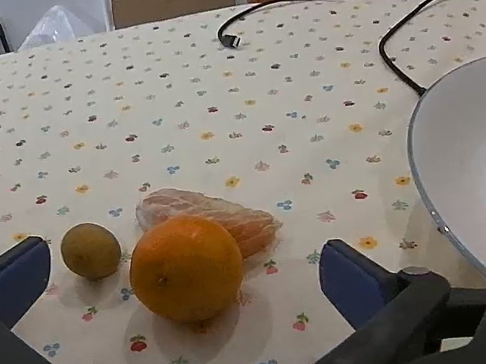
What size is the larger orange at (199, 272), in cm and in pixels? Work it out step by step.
Physical span ≈ 4.2 cm
Endpoints: (133, 251), (239, 286)
Span in pixels = √((239 − 133)² + (286 − 251)²) = 112 px
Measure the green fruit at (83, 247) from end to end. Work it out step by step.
Physical span ≈ 2.8 cm
Endpoints: (62, 238), (118, 263)
Span in pixels = √((118 − 62)² + (263 − 238)²) = 61 px
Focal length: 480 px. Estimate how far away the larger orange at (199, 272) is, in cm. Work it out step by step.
Distance = focal length × physical span ÷ span in pixels = 480 × 4.2 ÷ 112 = 18.0 cm
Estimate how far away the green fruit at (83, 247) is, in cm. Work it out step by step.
Distance = focal length × physical span ÷ span in pixels = 480 × 2.8 ÷ 61 = 22.0 cm
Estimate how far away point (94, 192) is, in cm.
27.1
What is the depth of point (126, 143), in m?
0.309
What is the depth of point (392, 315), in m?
0.072
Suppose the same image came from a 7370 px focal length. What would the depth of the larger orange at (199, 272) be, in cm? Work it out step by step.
Distance = focal length × physical span ÷ span in pixels = 7370 × 4.2 ÷ 112 = 276.4 cm
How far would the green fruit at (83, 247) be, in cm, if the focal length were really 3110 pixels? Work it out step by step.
Distance = focal length × physical span ÷ span in pixels = 3110 × 2.8 ÷ 61 = 142.8 cm
